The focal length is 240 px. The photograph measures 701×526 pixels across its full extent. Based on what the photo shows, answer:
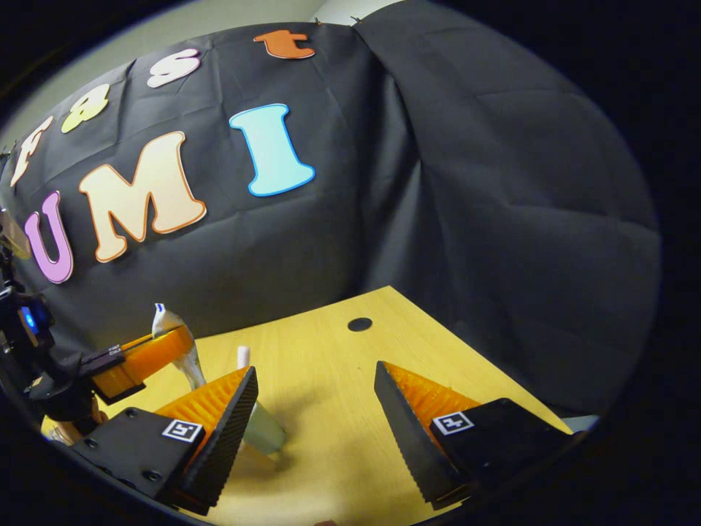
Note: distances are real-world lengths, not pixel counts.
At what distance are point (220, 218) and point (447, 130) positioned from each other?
2.048 ft

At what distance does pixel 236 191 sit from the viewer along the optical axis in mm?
485

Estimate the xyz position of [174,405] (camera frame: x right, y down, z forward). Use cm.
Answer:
(-8.2, 8.0, 6.8)

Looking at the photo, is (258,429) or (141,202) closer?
(258,429)

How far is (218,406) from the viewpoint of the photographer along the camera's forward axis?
80 millimetres

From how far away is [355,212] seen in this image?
584 millimetres

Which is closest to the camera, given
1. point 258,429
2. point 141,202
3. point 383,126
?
point 258,429

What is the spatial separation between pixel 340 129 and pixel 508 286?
2.020ft

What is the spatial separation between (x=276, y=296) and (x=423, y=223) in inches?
17.95

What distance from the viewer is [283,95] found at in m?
0.463

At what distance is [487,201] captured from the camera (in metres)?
0.480

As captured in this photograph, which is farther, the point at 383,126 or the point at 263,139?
the point at 383,126

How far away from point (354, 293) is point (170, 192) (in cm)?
56.7

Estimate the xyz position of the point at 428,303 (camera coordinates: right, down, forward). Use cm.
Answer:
(24.9, 14.1, 70.5)

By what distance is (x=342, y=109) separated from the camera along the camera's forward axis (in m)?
0.508

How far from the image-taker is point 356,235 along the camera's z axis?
23.51 inches

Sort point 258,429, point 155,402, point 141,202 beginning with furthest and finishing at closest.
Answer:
1. point 141,202
2. point 155,402
3. point 258,429

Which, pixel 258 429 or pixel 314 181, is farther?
pixel 314 181

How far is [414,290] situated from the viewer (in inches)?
26.42

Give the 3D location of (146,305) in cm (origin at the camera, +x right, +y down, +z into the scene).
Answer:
(-53.4, 12.5, 43.7)

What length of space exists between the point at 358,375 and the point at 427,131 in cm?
66.8

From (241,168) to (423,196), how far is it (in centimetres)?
48.6

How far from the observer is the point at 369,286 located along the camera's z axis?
2.114 feet
